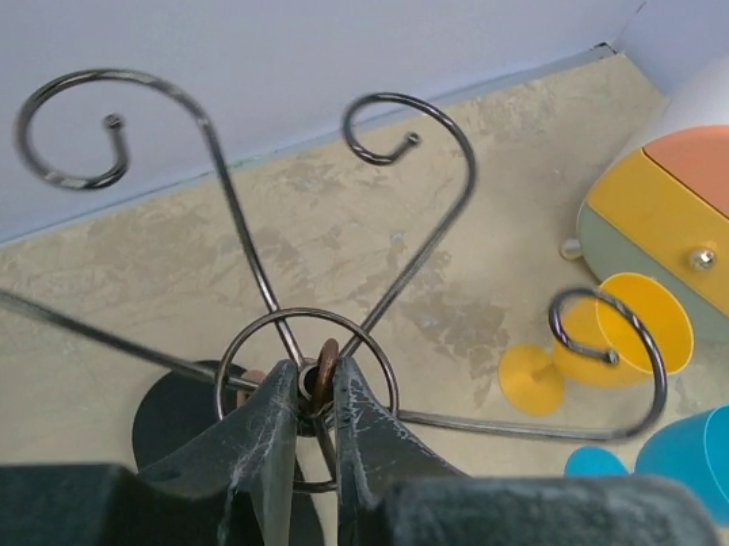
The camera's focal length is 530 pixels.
| measured depth of the spot at pixel (576,251) | 24 in |
| depth at the spot at pixel (286,210) | 22 in |
| the spot at pixel (656,103) depth from viewpoint | 32 in |
